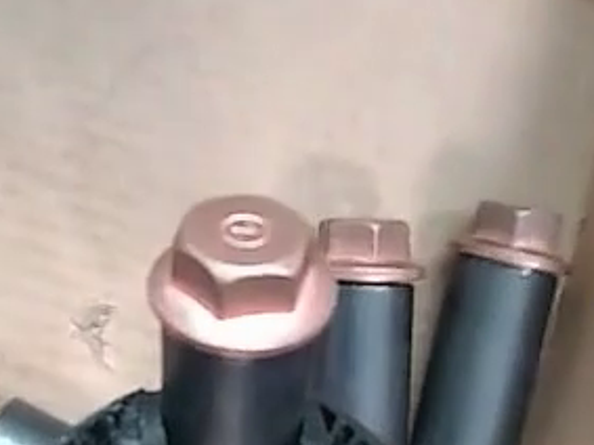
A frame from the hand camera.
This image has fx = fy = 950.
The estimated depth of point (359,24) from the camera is 171 millimeters.
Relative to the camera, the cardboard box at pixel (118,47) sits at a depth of 168 millimeters.
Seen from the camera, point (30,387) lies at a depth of 164 millimeters.
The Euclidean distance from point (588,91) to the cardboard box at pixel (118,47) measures 84 millimeters.
